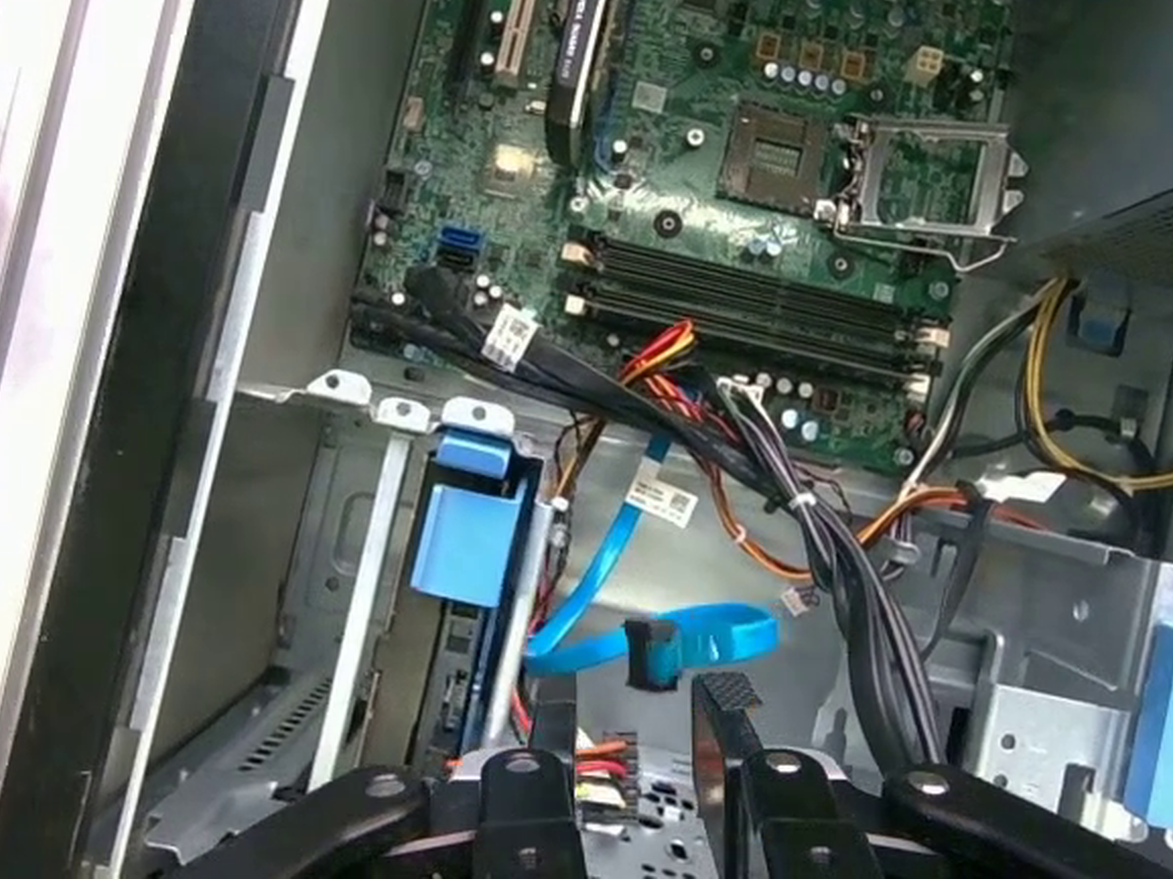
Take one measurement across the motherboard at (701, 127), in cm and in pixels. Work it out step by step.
Physical size ≈ 24.9 cm
Edge pixels: (417, 51), (1007, 209)
Apparent size = √((1007 − 417)² + (209 − 51)²) = 611 px
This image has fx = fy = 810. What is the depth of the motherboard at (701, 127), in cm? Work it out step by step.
Depth = focal length × physical size ÷ apparent size = 810 × 24.9 ÷ 611 = 33.0 cm
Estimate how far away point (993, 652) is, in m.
0.25
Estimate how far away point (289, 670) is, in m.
0.34
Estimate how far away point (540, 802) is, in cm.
10.2
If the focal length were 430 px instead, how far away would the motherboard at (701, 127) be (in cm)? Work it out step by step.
Depth = focal length × physical size ÷ apparent size = 430 × 24.9 ÷ 611 = 17.5 cm
